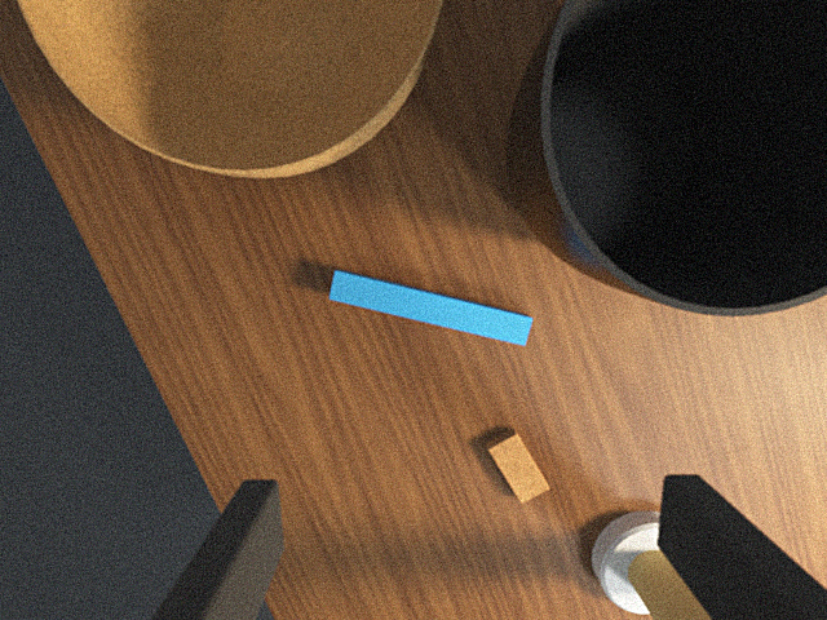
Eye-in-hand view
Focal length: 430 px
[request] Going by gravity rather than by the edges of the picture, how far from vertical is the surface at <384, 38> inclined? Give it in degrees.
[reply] 46 deg
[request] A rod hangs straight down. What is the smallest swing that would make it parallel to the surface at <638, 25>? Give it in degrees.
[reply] 14 deg
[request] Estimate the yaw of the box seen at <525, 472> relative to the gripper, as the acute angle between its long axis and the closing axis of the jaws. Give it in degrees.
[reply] 60 deg
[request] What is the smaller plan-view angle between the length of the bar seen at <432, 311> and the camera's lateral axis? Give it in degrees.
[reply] 14 deg
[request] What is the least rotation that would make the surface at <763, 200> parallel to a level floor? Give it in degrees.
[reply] 81 deg
